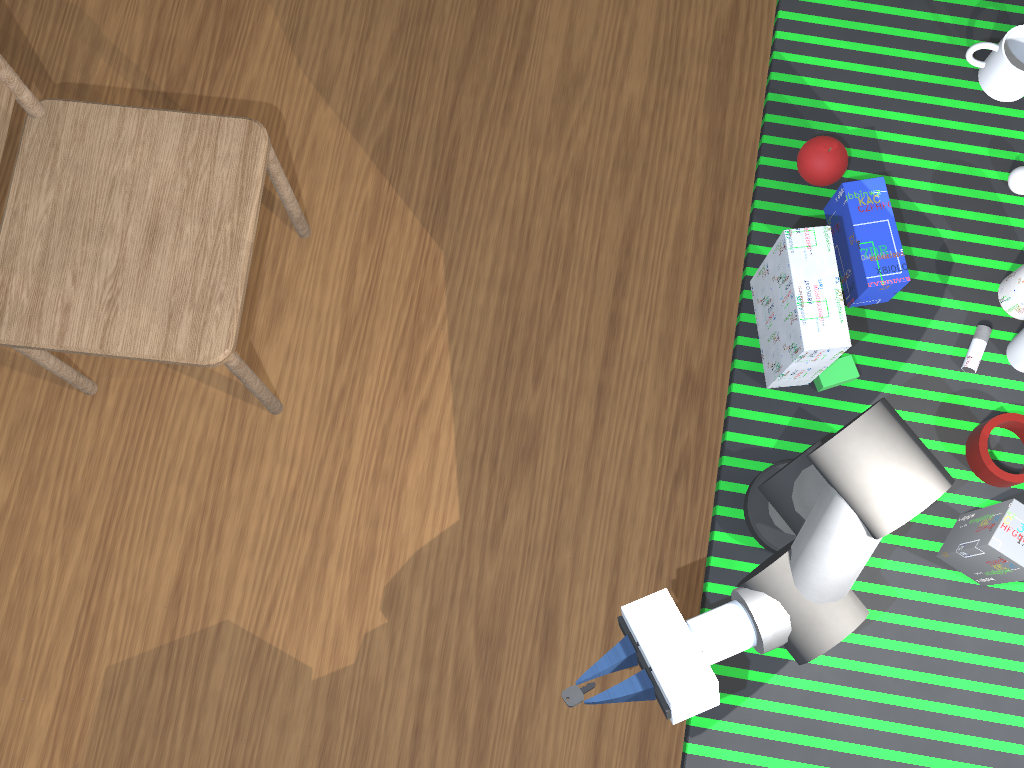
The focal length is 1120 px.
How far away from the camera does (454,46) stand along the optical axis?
2.45m

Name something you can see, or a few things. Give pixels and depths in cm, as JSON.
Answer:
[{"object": "box", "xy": [988, 544], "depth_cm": 140.2}]

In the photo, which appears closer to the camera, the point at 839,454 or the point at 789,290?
the point at 839,454

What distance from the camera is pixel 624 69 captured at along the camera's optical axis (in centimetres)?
244.3

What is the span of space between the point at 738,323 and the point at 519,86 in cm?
100.5

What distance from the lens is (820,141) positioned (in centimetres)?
165.0

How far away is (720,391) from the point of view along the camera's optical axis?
2275 millimetres

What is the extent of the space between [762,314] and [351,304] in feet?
3.24

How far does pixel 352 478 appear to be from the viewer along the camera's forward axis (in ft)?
7.31

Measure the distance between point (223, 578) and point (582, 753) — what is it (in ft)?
2.52

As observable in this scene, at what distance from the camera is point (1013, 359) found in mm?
1621

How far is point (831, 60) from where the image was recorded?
5.749ft

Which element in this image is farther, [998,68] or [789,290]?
[998,68]

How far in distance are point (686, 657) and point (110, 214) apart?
122.0cm

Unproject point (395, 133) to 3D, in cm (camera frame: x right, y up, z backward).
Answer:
(-25.0, 53.8, -240.4)

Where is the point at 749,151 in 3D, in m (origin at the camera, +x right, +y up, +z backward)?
(0.509, 0.499, -2.399)

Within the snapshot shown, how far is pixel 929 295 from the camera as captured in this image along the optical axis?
1662 millimetres

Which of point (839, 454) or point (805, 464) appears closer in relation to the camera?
point (839, 454)
